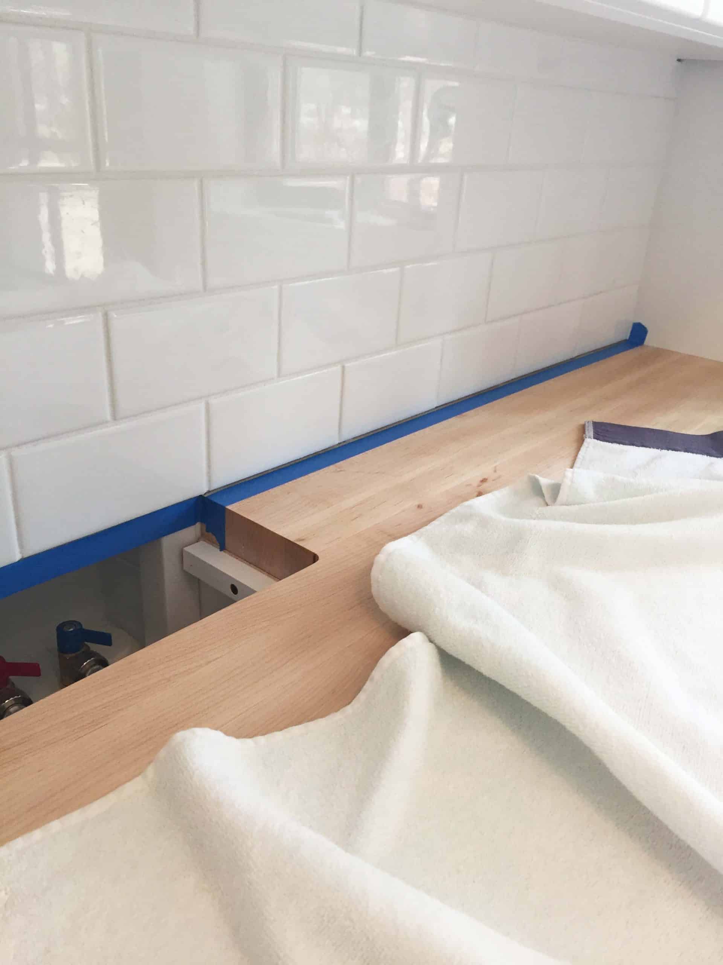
Straight-line distance, the blue painter's tape at 397,433 to the white subway tile at 107,476: 0.315 m.
From the camera's viewpoint, the closer of the white subway tile at 107,476 and the blue painter's tape at 397,433 is the white subway tile.
The 3D distance between the spot at 694,816 and the spot at 58,499 comes to 0.453 m.
The distance from the camera to the spot at 58,499 is 0.808 m.
Measured from the camera, the spot at 110,595 is 0.999 m away.
Measured from the camera, the closer of the spot at 694,816 and the spot at 327,611 is the spot at 694,816.
As the crow flies, the spot at 110,595 to the spot at 327,611 is 0.287 m.
